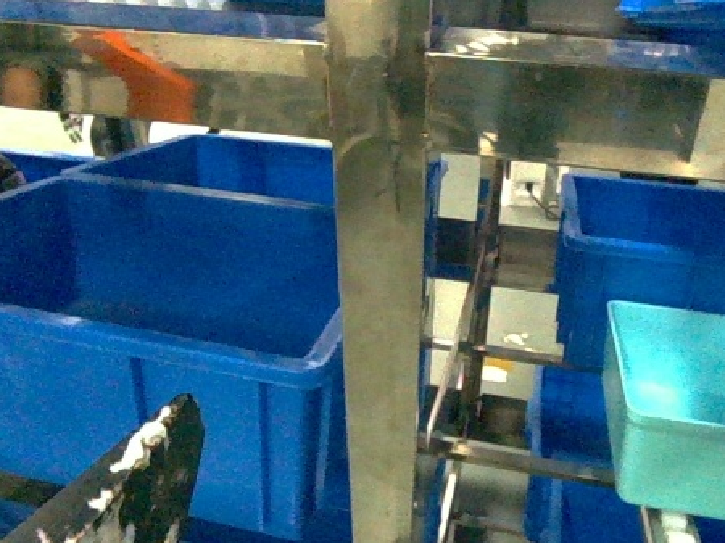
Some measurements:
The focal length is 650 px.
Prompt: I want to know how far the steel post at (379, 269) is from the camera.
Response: That's 11.3 inches.

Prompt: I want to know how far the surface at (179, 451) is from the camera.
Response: That's 3.5 inches.

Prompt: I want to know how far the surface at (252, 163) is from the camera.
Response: That's 46.1 inches.

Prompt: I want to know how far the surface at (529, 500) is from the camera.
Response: That's 46.8 inches.

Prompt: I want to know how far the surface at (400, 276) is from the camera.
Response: That's 11.3 inches.

